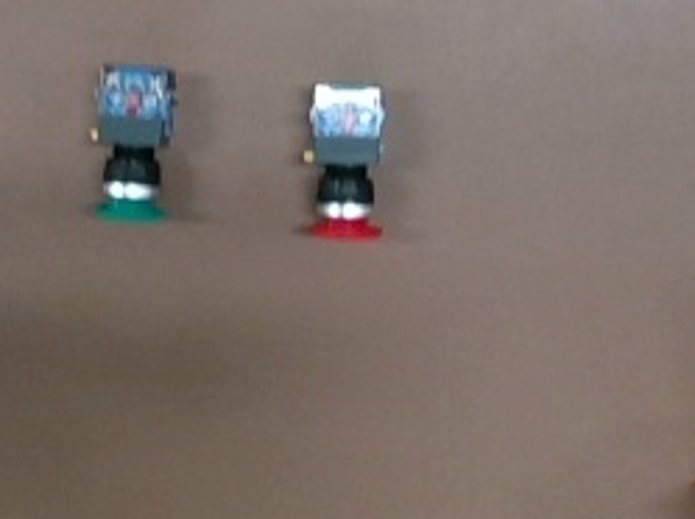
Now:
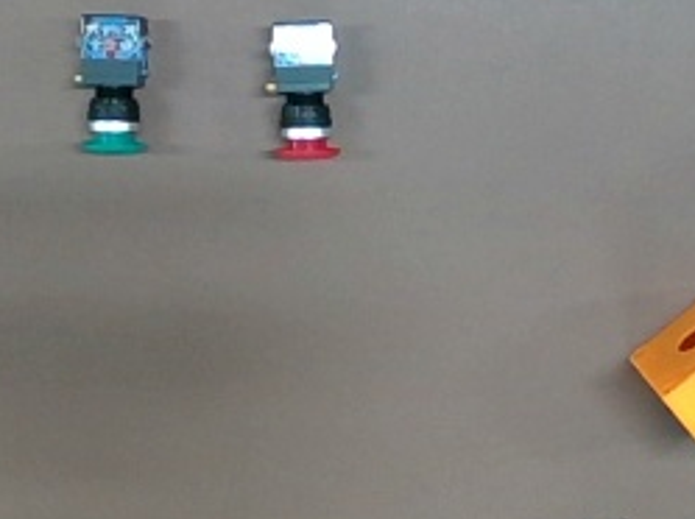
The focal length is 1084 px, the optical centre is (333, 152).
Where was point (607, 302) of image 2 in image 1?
[674, 418]
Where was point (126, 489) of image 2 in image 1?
out of view
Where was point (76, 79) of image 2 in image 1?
[92, 135]
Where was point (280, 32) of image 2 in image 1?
[322, 95]
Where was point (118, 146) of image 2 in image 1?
[135, 212]
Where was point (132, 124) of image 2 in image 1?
[152, 189]
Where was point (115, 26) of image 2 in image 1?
[139, 79]
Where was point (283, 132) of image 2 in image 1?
[319, 207]
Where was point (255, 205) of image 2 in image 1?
[283, 285]
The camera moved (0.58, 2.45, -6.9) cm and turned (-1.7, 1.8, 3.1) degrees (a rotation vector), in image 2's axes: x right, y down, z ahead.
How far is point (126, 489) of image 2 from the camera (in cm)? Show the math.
Match in image 1: out of view, so can't triangulate
Depth ~ 67.2 cm
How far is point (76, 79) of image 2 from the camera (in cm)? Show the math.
Match in image 1: (92, 135)
Lens distortion: small
With the camera's turn undone = (92, 135) rotated by (1.7, -1.8, -3.1) degrees = (54, 117)
Disparity in y = 117 - 79 = 38 px
Pixels from centre = 117 - 152 = -35 px
Depth = (focal length * move down - pixels from centre * move ahead) / disparity = (1084 * 2.45 - (-35) * (-6.9)) / 38 = (2655.8 - 241.5) / 38 = 2414.3 / 38 = 63.5 cm
